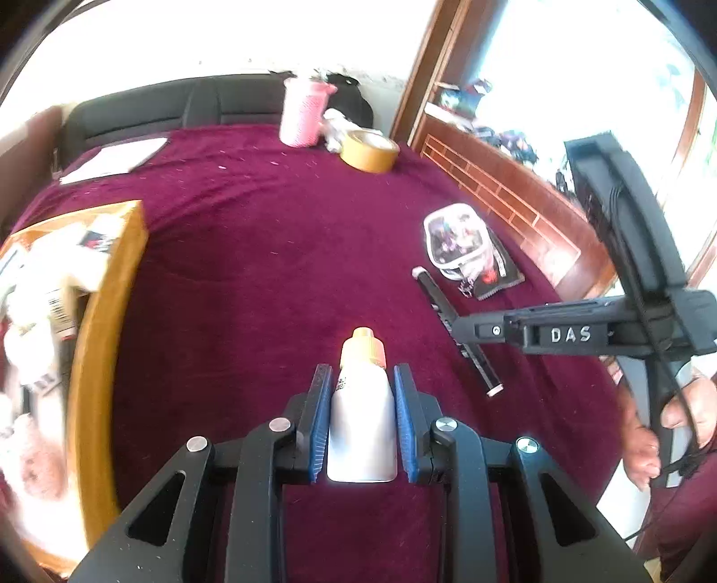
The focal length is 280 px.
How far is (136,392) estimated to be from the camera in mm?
132

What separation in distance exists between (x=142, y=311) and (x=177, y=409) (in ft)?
0.30

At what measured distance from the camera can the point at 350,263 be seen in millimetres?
272

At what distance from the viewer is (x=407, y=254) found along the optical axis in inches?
12.21

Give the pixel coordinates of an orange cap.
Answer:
(363, 349)

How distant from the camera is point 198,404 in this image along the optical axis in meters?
0.14

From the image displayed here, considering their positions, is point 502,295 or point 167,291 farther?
point 502,295

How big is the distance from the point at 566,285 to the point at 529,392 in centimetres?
78.5

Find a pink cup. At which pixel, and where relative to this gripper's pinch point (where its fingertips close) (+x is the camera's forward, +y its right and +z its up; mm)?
(303, 112), offset (295, -107, 397)

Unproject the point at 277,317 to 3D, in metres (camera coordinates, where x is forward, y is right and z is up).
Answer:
(0.207, -0.064, -0.011)

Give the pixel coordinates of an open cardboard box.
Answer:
[97, 314]

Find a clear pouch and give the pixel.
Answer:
(455, 240)

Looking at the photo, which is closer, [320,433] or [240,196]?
[320,433]

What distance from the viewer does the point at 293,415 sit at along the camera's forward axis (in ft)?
0.28

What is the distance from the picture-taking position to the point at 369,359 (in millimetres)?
117

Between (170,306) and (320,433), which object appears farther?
(170,306)

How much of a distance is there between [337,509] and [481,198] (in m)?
1.14

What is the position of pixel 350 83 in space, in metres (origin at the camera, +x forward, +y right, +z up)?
(1.223, -0.053, 1.275)

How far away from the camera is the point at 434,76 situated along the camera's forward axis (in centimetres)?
110.8

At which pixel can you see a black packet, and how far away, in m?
(498, 274), 0.291 m

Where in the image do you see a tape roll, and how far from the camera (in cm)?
[370, 150], 44.1 cm

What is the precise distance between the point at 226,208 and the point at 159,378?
0.22m

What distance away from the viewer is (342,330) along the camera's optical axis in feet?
0.71
